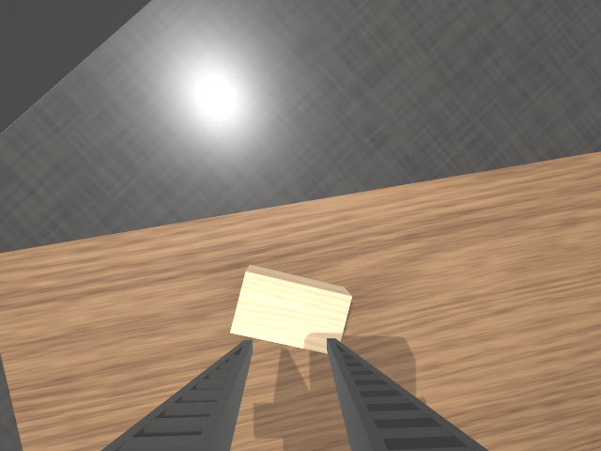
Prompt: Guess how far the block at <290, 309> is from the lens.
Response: From the viewpoint of this photo, the block at <290, 309> is 6.3in away.

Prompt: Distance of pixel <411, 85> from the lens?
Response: Pixel <411, 85> lies at roughly 7.3in from the camera.

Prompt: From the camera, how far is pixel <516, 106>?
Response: The estimated depth of pixel <516, 106> from the camera is 7.5in.

